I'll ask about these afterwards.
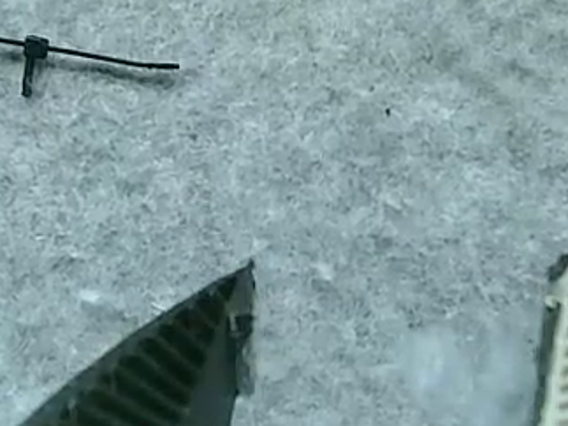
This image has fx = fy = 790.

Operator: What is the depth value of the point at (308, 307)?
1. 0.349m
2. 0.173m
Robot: 2
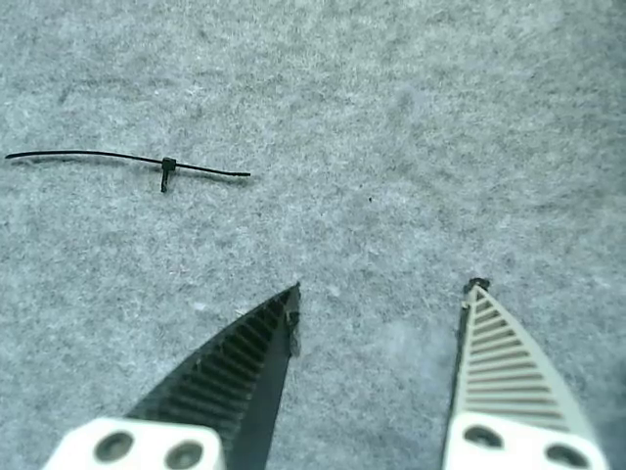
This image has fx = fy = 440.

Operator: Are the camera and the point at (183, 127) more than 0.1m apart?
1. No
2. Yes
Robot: 2
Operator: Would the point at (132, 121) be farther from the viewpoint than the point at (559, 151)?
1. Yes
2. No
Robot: 1
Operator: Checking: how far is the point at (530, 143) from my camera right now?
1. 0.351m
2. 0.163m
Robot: 2
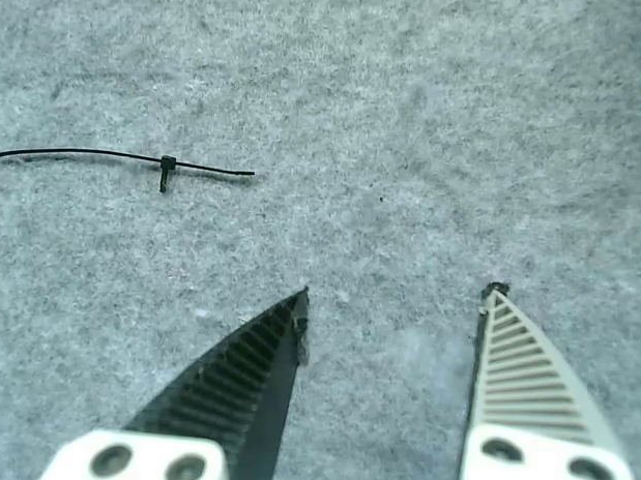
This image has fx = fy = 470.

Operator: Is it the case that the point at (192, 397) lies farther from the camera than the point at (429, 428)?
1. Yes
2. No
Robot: 2
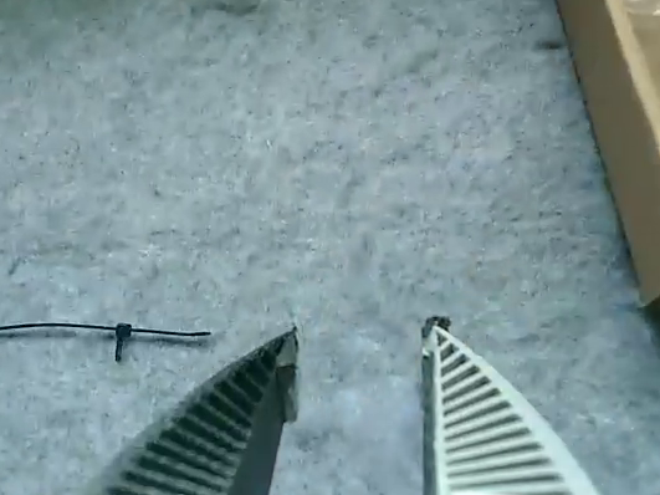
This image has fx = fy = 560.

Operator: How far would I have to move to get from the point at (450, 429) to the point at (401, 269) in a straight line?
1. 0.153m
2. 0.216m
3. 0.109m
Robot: 3
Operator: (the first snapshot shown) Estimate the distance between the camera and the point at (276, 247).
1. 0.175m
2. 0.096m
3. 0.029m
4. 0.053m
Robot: 1
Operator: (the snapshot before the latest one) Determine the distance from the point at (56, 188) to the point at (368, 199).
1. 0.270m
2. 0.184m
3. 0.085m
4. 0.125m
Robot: 4
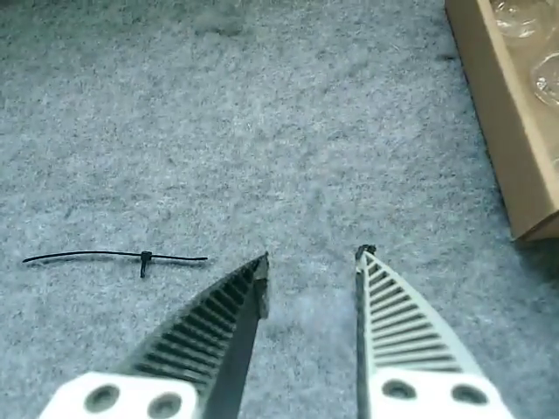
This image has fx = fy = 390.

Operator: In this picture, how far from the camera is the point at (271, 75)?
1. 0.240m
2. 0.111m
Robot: 1
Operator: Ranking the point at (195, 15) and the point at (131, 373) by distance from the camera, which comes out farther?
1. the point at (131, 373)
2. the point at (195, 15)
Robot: 2
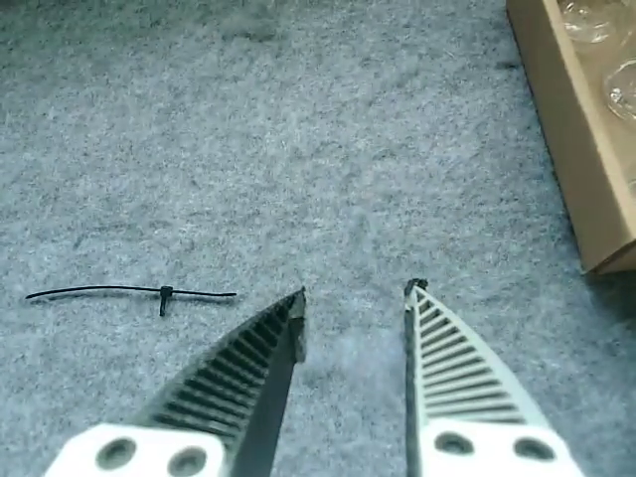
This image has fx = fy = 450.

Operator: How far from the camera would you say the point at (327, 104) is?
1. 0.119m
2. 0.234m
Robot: 2
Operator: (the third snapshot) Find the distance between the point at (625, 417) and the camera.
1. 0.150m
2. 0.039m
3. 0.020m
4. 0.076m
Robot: 1
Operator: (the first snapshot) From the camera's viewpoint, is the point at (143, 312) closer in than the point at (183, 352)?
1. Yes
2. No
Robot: 2
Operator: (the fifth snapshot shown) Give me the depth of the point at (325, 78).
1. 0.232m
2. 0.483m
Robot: 1
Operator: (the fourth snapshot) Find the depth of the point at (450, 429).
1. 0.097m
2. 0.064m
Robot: 1
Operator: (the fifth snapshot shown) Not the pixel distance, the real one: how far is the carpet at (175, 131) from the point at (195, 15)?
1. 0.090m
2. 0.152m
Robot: 1
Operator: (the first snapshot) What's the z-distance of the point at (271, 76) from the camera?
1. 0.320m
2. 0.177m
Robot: 2
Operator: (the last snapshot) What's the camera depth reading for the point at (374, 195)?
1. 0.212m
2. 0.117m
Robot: 1
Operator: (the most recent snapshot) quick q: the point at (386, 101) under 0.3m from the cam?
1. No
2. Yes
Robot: 2
